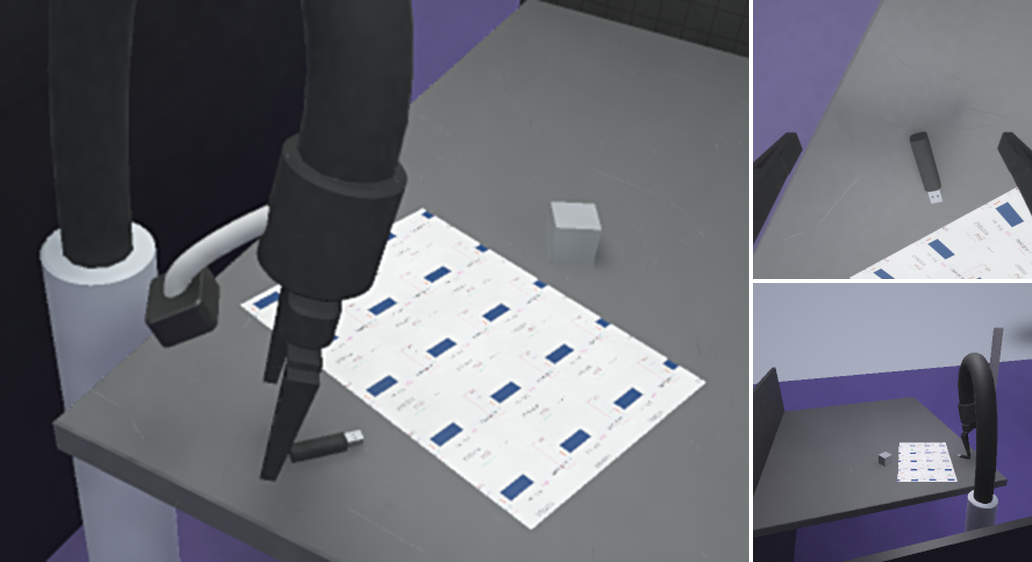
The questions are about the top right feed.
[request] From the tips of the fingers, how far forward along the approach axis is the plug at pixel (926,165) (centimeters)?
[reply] 2 centimeters
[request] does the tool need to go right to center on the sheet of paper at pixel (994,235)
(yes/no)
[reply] yes
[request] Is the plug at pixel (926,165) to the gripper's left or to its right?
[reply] right
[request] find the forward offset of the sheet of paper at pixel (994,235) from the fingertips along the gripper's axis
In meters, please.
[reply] 0.01 meters
